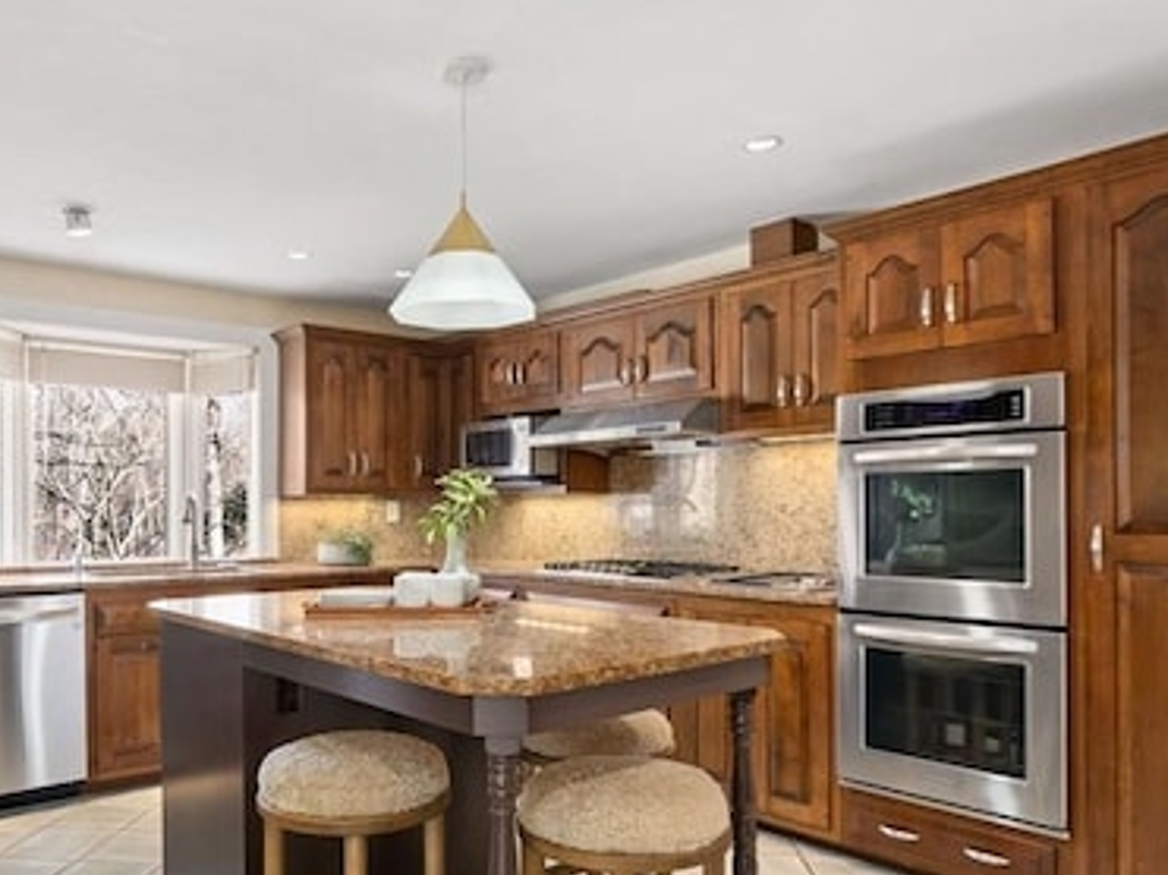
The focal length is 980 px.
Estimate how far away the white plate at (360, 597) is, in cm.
280.3
